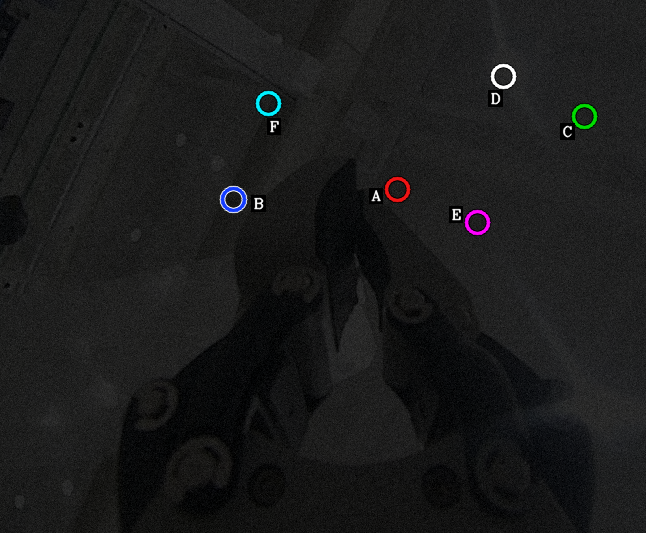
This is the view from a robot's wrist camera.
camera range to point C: 5.88 meters
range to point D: 6.66 meters
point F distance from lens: 8.06 meters
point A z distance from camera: 7.98 meters
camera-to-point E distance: 6.93 meters
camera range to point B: 8.62 meters
